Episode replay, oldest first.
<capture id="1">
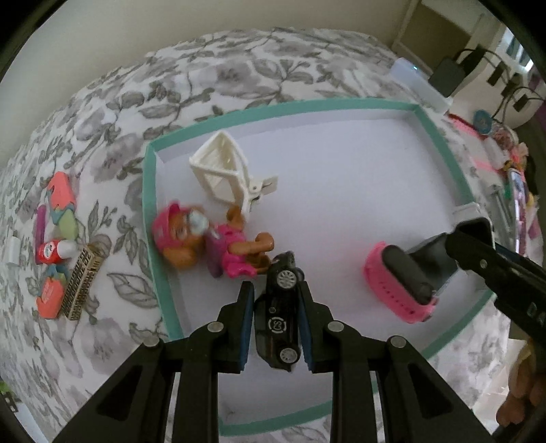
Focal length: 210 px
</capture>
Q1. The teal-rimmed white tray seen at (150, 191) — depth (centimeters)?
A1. About 13.5cm.

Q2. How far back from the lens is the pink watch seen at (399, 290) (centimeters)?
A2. Estimated at 10.4cm.

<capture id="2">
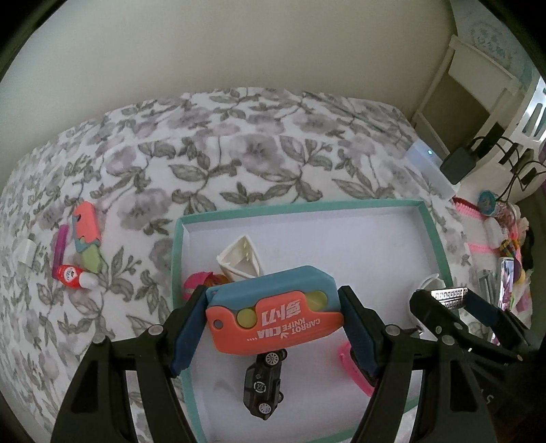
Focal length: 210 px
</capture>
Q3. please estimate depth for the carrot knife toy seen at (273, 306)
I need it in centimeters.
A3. I'd estimate 9.6cm.

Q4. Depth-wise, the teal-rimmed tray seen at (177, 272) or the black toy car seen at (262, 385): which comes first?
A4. Going with the black toy car.

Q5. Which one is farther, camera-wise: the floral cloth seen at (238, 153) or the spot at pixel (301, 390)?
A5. The floral cloth seen at (238, 153), by depth.

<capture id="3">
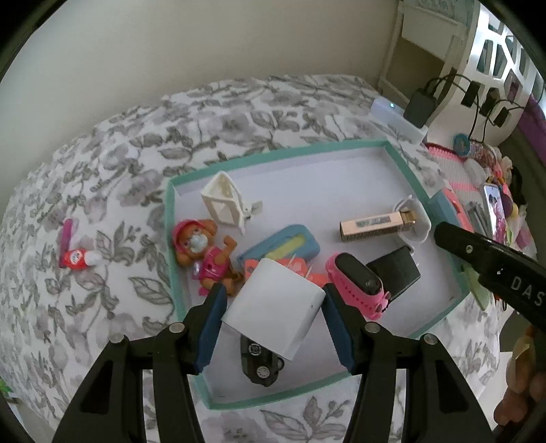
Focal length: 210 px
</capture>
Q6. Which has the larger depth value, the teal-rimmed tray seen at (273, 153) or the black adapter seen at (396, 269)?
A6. The more distant is the teal-rimmed tray.

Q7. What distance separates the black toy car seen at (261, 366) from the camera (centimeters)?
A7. Roughly 13.2cm.

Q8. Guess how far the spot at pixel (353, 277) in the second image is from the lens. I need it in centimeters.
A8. It's 19.8cm away.

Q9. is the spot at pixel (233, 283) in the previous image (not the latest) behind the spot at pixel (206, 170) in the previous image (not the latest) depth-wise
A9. no

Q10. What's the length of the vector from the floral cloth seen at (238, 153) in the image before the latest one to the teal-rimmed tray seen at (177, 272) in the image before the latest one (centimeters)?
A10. roughly 16.9cm

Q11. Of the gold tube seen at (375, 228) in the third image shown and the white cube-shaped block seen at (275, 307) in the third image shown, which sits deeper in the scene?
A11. The gold tube is the more distant one.

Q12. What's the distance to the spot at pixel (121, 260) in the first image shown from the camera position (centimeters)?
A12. Depth: 14.6cm.

